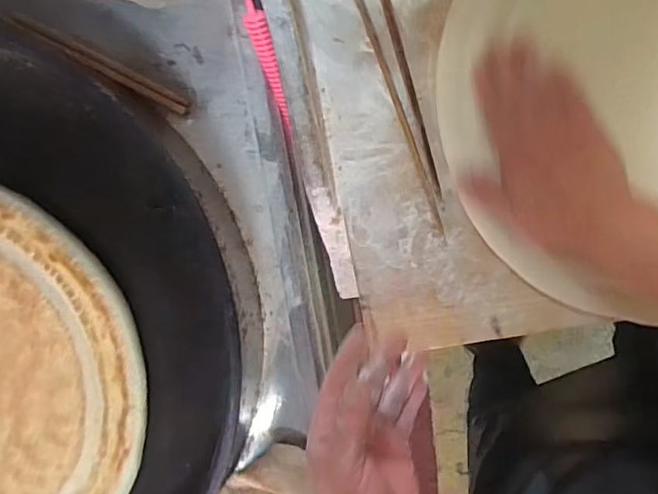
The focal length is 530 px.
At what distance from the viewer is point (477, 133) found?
1.366 feet

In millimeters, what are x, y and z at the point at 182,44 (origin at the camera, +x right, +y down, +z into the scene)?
(-123, -177, 484)

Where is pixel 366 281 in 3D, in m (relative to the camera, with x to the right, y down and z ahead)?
(0.036, 0.030, 0.472)

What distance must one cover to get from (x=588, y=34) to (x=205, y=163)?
34.7 cm

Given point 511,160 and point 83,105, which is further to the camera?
point 83,105

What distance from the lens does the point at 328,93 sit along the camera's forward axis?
457 millimetres

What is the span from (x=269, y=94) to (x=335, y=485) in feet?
1.031

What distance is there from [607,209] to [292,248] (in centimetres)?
27.0

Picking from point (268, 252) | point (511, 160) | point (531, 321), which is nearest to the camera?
point (511, 160)

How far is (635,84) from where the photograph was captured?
0.393 m

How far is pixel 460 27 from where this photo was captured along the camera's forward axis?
1.350 ft

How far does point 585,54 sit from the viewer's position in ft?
1.276

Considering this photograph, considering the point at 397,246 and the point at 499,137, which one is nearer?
the point at 499,137

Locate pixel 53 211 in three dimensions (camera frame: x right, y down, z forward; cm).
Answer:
(-23.4, -3.2, 51.0)

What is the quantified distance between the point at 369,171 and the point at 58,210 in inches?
10.83

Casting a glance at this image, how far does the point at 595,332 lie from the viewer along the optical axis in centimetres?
117.3

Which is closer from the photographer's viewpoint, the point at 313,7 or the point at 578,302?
the point at 578,302

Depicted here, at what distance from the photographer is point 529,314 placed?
1.448 ft

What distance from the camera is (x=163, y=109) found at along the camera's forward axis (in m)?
0.499

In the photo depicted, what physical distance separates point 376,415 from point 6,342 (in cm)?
33.7

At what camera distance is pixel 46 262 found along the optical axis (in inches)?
19.72

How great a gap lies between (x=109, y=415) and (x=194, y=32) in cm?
34.4

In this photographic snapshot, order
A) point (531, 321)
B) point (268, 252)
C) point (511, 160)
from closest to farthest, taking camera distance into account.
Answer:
1. point (511, 160)
2. point (531, 321)
3. point (268, 252)
